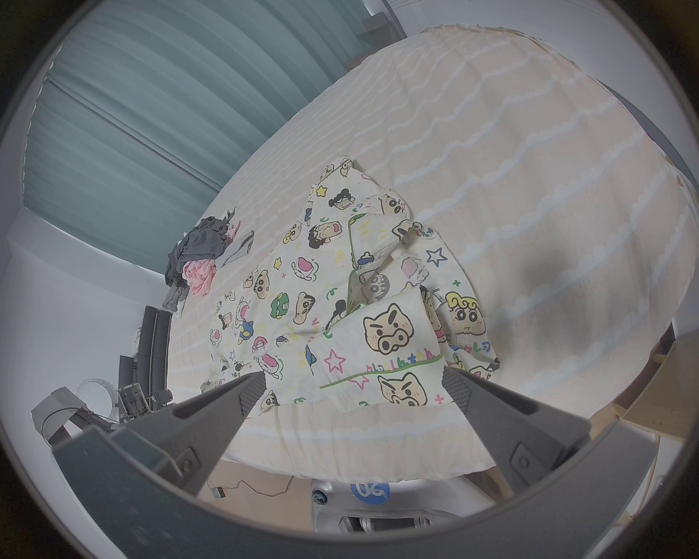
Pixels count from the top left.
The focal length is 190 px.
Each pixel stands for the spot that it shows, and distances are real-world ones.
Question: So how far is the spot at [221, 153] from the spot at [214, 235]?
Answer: About 108 centimeters.

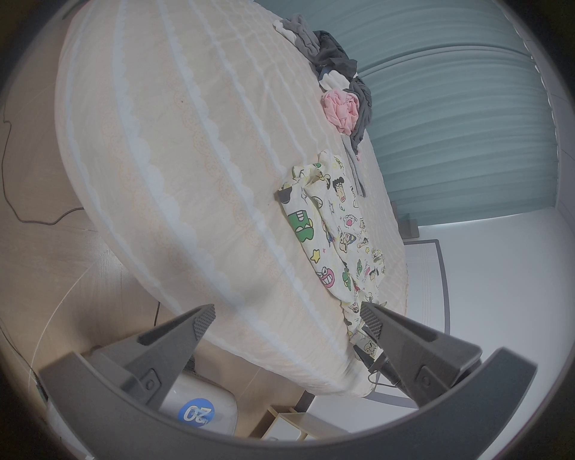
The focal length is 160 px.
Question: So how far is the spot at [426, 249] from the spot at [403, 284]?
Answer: About 81 centimeters.

